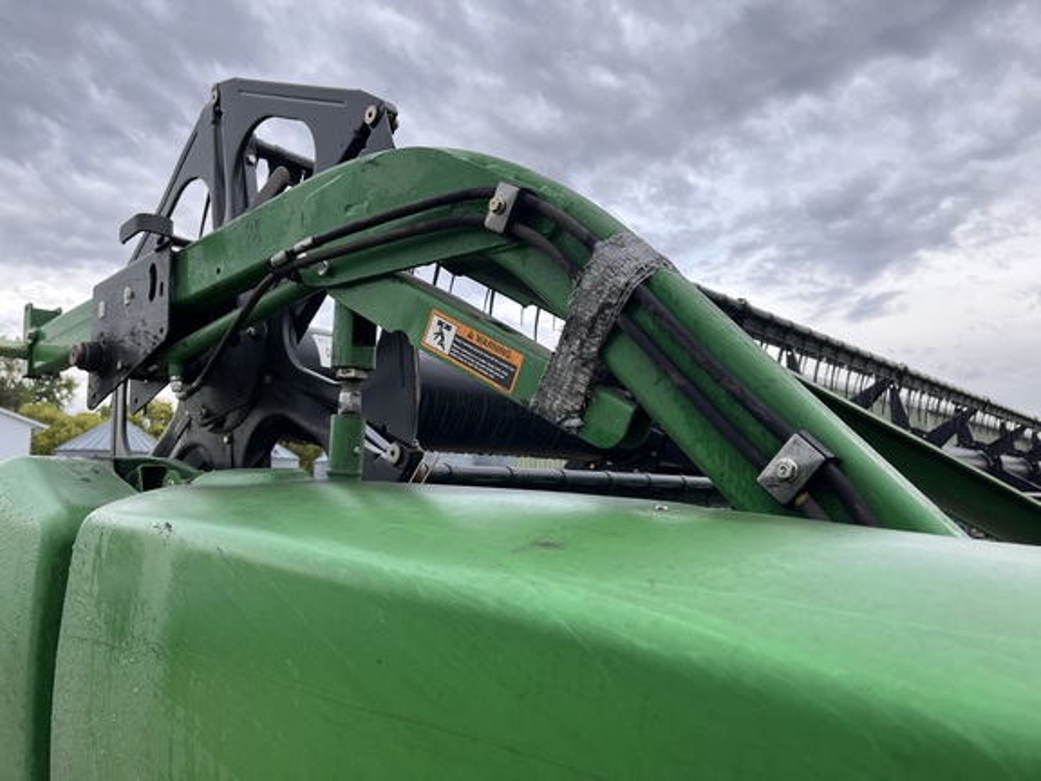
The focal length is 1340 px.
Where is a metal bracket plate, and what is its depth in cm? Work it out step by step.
Position in the image: (129, 320)
Opposite edges: (93, 407), (158, 250)
Span in the image = √((158 - 93)² + (407 - 250)²) = 170 px
Physical span ≈ 34.3 cm
Depth = focal length · physical span / span in the image = 1340 · 34.3 / 170 = 270.4 cm
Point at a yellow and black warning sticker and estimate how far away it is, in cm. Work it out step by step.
Position in the image: (472, 351)
Opposite edges: (427, 324), (515, 376)
Span in the image = √((515 - 427)² + (376 - 324)²) = 102 px
Physical span ≈ 15.6 cm
Depth = focal length · physical span / span in the image = 1340 · 15.6 / 102 = 204.9 cm
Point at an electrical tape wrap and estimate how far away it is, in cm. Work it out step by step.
Position in the image: (591, 324)
Opposite edges: (548, 420), (633, 234)
Span in the image = √((633 - 548)² + (420 - 234)²) = 205 px
Physical span ≈ 28.4 cm
Depth = focal length · physical span / span in the image = 1340 · 28.4 / 205 = 185.6 cm
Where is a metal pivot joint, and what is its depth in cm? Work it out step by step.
Position in the image: (349, 391)
Opposite edges: (346, 478), (353, 313)
Span in the image = √((353 - 346)² + (478 - 313)²) = 165 px
Physical span ≈ 28.0 cm
Depth = focal length · physical span / span in the image = 1340 · 28.0 / 165 = 227.4 cm
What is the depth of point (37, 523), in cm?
206.9
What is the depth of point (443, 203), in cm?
204.0
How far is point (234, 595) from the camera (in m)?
1.724
